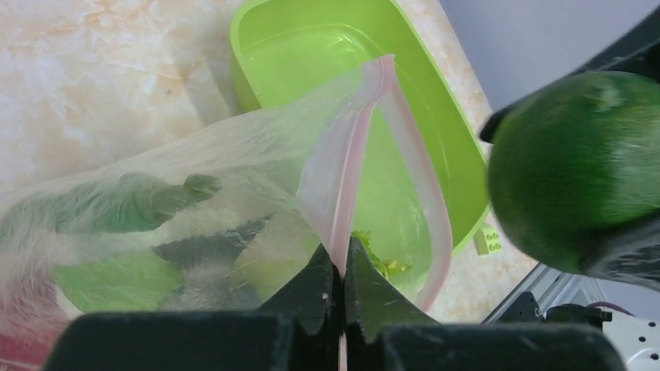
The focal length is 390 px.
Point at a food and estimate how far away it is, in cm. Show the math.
Position in the image: (600, 157)
Edges: (543, 89), (630, 221)
Size in the image = sqrt((630 - 543)**2 + (221 - 89)**2) = 158 px
Physical size ~ 4.7 cm
Distance from the camera = focal length * physical size / size in the image = 390 * 4.7 / 158 = 11.6 cm
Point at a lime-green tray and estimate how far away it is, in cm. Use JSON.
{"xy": [315, 28], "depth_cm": 52.2}
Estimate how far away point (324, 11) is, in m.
0.503
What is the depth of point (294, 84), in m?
0.495
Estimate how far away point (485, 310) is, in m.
0.579
